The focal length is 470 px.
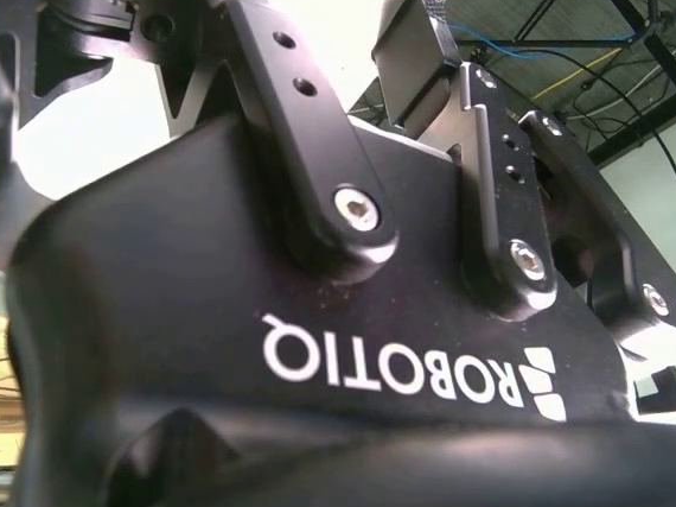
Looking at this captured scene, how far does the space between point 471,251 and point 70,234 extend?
0.227 ft

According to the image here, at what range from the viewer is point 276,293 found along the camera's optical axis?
7.1 centimetres

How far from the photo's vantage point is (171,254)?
0.066 meters

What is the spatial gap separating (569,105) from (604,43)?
1.594 feet

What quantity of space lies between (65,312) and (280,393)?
0.029 metres

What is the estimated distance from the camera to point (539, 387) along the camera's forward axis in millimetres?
86

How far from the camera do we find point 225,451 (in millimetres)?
55

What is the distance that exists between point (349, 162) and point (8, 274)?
0.055 meters

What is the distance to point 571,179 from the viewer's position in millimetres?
133

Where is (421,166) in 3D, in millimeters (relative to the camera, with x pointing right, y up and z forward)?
(18, 19, 104)

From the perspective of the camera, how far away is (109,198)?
0.219ft

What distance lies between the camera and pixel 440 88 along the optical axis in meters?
0.143

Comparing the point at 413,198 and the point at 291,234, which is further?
the point at 413,198

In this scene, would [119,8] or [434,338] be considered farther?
[119,8]

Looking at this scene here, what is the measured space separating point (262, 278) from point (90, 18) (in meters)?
0.083

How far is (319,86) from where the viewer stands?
90 mm

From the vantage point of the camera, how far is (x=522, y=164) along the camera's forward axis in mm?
113

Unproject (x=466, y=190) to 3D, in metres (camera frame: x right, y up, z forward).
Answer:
(0.028, 0.014, 0.105)

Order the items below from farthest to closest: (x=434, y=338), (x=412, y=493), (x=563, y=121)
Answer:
1. (x=563, y=121)
2. (x=434, y=338)
3. (x=412, y=493)

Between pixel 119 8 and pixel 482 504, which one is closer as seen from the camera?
pixel 482 504

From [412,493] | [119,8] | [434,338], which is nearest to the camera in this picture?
[412,493]

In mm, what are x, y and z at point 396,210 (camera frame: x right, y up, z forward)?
(11, 8, 92)
